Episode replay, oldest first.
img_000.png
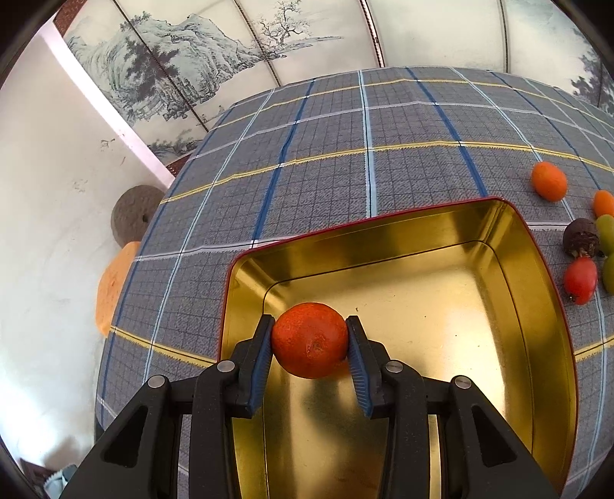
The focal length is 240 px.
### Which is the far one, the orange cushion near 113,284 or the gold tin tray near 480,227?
The orange cushion.

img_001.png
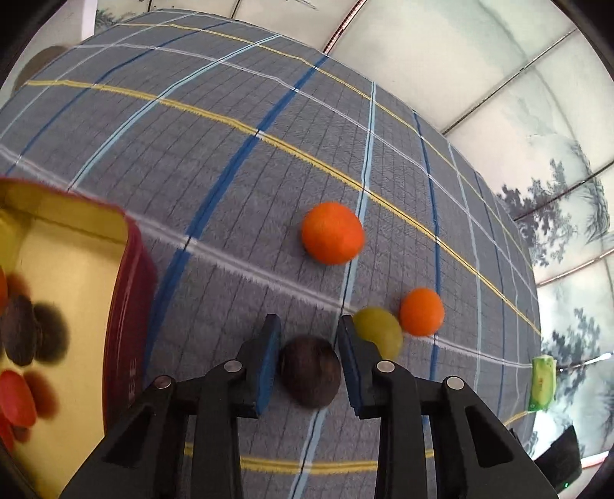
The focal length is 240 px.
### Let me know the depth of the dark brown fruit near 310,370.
4.3 inches.

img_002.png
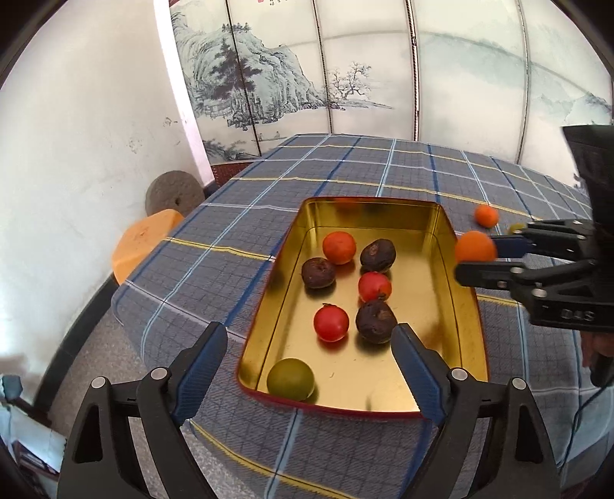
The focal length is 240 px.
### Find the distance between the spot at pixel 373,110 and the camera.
35.3 inches.

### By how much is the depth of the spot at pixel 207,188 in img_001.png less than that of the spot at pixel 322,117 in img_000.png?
6.2 inches.

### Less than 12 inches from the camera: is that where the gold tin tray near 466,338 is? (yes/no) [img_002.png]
Yes.

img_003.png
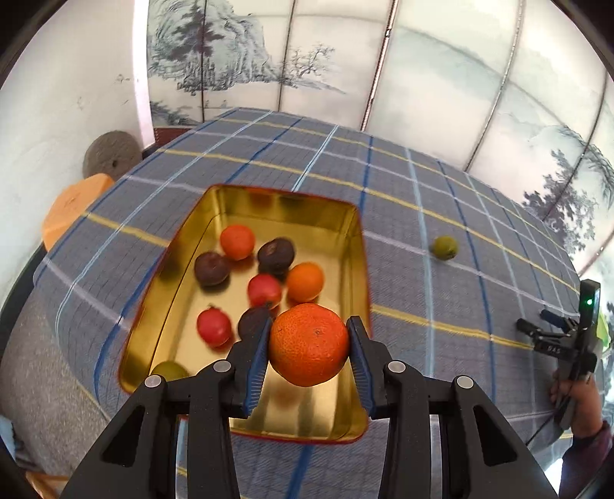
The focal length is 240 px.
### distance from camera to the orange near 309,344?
3.9 inches.

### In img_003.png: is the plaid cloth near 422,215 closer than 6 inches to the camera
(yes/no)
No.

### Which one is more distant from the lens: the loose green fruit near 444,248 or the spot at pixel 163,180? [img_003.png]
The spot at pixel 163,180.

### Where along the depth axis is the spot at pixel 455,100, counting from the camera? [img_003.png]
24.9 inches.

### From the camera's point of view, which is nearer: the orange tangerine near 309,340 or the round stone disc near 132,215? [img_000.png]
The orange tangerine.

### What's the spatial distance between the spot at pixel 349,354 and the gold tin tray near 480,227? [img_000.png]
4.4 inches.

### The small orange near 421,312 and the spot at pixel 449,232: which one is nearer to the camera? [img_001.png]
The small orange near 421,312.

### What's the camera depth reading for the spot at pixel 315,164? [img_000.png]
9.4 inches.

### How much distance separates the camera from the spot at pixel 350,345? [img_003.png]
4.2 inches.

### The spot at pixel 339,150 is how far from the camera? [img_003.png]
18.5 inches.

